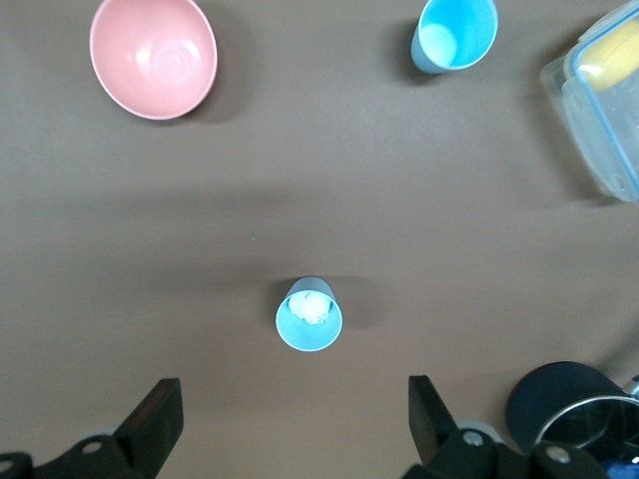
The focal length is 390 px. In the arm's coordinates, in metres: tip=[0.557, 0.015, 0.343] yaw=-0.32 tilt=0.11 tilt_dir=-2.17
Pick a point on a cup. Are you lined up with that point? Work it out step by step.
Cup: at (455, 32)
Where the gripper would land: (318, 228)
Gap right in the image ≈ 0.161 m
Gap up in the image ≈ 0.229 m
Image right, in the arm's axes = (cos(yaw), sin(yaw)) = (cos(-0.32), sin(-0.32)) = (0.949, -0.315)
Image up, in the arm's axes = (-sin(yaw), cos(yaw)) = (0.315, 0.949)
Move = gap right * image right + gap up * image up = 0.161 * (0.949, -0.315) + 0.229 * (0.315, 0.949) = (0.225, 0.167) m
New position = tip + move = (0.557, 0.015) + (0.225, 0.167) = (0.782, 0.182) m
Length of the move = sqrt(0.225^2 + 0.167^2) = 0.280 m
Lined up (within 0.02 m)? 0.280 >= 0.02, so no
